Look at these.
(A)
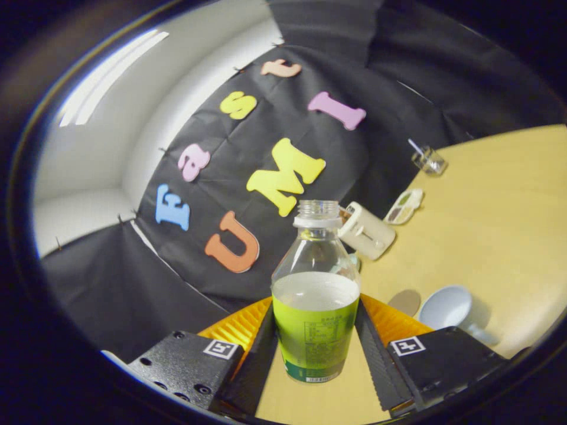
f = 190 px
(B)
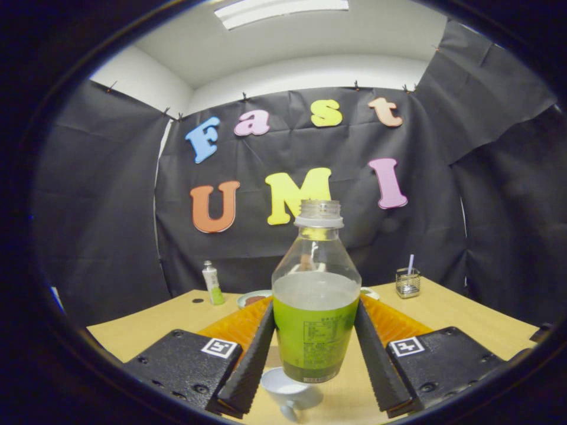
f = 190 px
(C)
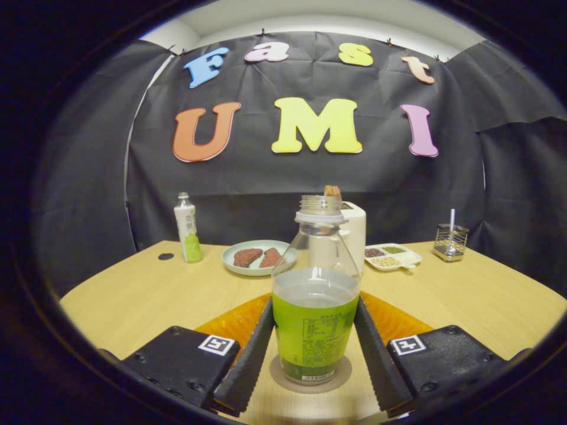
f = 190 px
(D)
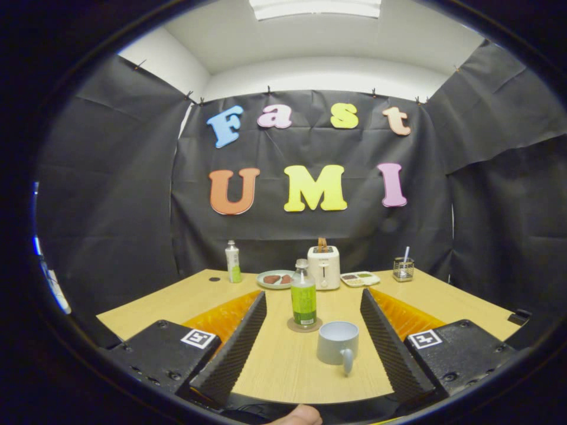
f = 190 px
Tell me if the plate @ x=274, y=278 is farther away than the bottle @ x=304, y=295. yes
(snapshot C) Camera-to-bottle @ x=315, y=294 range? About 0.093 m from the camera.
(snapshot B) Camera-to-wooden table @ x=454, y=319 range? It's roughly 0.232 m from the lens.
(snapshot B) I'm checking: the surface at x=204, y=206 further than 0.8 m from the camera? yes
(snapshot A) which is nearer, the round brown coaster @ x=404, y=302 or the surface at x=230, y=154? The round brown coaster @ x=404, y=302 is the nearer one.
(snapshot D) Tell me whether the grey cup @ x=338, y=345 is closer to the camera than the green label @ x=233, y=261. yes
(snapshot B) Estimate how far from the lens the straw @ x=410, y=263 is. 0.546 m.
